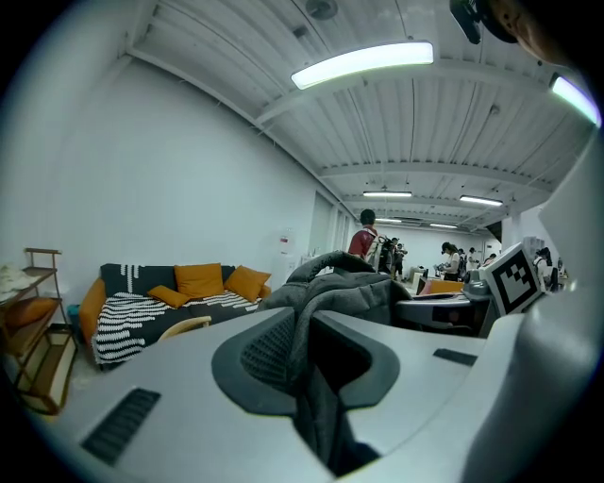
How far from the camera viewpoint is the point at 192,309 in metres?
1.122

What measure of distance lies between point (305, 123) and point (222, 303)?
3.081 metres

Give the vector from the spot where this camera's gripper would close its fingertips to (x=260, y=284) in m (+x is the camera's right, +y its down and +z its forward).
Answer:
(-0.581, 0.526, 1.645)

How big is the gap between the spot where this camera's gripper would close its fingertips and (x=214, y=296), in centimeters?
195.2

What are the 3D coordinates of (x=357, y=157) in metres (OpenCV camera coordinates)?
(1.199, -1.916, 2.936)

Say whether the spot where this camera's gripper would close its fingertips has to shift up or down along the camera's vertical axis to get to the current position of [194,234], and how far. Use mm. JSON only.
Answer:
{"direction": "up", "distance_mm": 122}

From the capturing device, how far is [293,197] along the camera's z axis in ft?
10.804

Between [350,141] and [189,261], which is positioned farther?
[350,141]

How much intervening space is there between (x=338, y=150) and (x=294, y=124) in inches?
44.38

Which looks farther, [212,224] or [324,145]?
[324,145]

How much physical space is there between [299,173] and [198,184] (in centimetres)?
242.0

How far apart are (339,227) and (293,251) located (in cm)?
285.9

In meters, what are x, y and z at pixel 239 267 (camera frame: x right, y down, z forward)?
(-1.014, 0.428, 2.058)

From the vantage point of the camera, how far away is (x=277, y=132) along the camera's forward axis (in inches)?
91.75

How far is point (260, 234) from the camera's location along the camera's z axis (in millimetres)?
2582

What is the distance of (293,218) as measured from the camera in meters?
3.332

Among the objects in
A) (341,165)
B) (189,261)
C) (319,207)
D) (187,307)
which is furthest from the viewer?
(319,207)

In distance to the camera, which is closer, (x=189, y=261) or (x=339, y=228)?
(x=189, y=261)

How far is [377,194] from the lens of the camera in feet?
12.495

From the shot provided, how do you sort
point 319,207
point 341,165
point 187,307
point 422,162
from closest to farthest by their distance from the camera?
point 187,307 < point 422,162 < point 341,165 < point 319,207

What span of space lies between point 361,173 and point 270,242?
269.3 centimetres

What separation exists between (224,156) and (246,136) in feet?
2.039

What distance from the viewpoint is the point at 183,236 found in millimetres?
1486

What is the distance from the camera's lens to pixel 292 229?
9.575 feet

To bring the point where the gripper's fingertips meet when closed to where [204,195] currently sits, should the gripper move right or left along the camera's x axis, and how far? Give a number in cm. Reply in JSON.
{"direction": "left", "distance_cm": 138.1}

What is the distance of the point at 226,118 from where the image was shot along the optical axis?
66.33 inches

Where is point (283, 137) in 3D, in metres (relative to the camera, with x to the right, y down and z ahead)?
(-0.430, -2.033, 2.463)
